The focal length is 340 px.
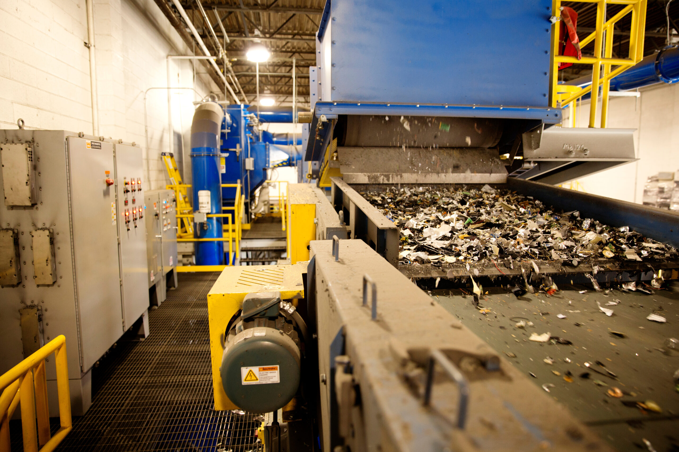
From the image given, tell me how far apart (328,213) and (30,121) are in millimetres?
3692

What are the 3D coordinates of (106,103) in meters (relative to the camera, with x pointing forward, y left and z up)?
(5.30, 3.68, 1.94)

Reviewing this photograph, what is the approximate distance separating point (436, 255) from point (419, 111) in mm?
1278

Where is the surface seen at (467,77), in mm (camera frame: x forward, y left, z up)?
(2770, -1059, 1228)

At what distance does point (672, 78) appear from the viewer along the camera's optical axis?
538cm

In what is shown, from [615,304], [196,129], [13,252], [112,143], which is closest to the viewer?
[615,304]

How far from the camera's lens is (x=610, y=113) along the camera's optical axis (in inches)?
500

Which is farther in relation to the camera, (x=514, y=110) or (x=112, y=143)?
(x=112, y=143)

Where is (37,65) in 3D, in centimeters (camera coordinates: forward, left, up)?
(381, 343, 183)

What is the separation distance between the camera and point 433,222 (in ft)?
8.70

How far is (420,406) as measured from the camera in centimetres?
61

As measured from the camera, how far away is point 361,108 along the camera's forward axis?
2.67 m

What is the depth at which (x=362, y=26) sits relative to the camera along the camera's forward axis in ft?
8.61

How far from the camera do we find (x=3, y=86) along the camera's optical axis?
3.31 m

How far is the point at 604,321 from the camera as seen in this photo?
1.63m

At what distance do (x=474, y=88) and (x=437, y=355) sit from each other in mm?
2763

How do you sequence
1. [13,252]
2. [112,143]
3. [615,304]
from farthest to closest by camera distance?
[112,143] > [13,252] > [615,304]

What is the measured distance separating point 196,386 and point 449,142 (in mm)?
3357

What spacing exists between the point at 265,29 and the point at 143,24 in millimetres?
4025

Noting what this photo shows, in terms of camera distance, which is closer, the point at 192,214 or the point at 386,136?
the point at 386,136

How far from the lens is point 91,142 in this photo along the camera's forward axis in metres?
2.94

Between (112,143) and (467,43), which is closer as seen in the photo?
(467,43)

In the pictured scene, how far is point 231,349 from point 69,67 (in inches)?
197
